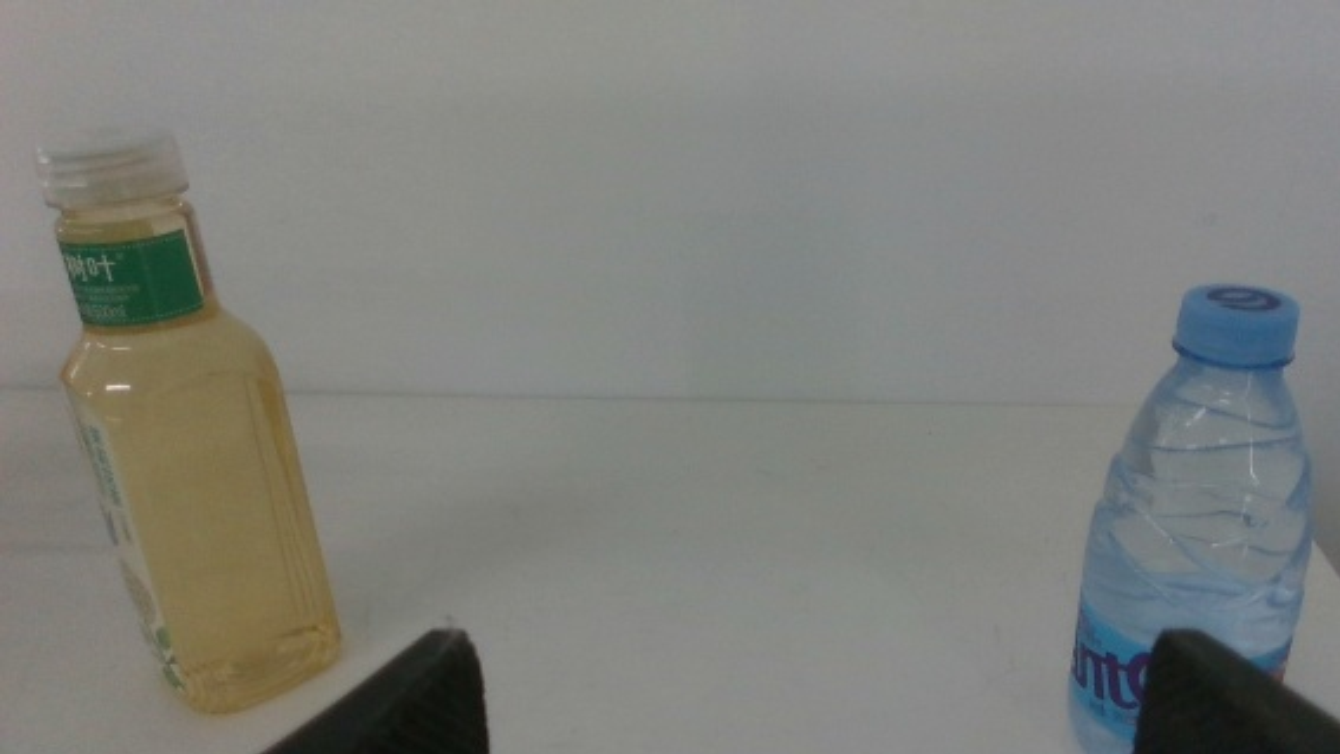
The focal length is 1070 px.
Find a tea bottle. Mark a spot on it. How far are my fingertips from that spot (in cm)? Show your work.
Where the fingertips would meet: pixel (816, 707), depth ~ 11.9 cm
Tea bottle: pixel (192, 450), depth ~ 35.4 cm
Ahead = object depth - fingertip depth = 35.4 - 11.9 = 23.5 cm
Right of the fingertips ~ -19.2 cm
Down from the fingertips ~ -2.3 cm
Straight-line distance = sqrt(ahead**2 + right**2 + down**2) = sqrt(23.5**2 + (-19.2)**2 + (-2.3)**2) = 30.4 cm
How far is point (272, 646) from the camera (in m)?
0.40
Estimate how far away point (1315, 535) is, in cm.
66.1
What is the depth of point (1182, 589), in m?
0.31
